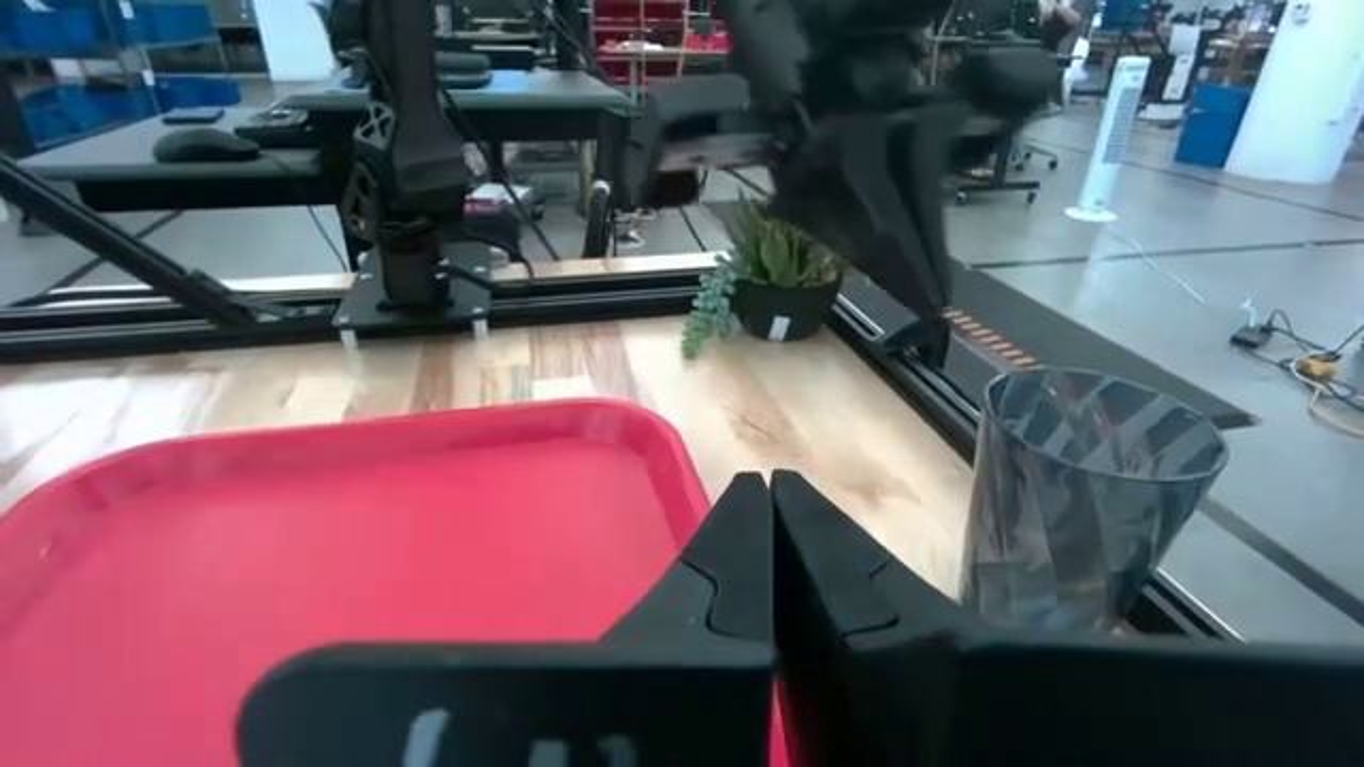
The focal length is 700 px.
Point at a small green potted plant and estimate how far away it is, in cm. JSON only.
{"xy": [770, 288], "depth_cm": 56.5}
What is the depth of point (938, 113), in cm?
27.3
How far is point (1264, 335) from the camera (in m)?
2.624
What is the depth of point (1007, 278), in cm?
316.1
